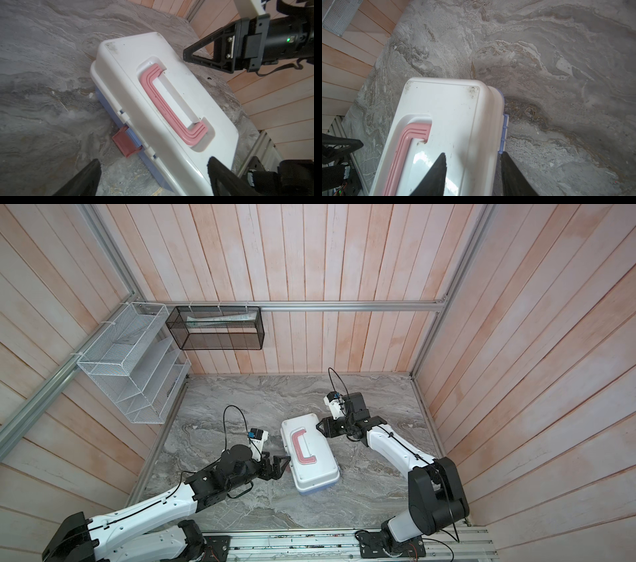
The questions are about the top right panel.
Projected onto the approach axis, the distance from the fingertips to the lid @ (x=449, y=101) comes to 5 cm.
Relative to the end effector, the lid @ (x=449, y=101) falls on the left.
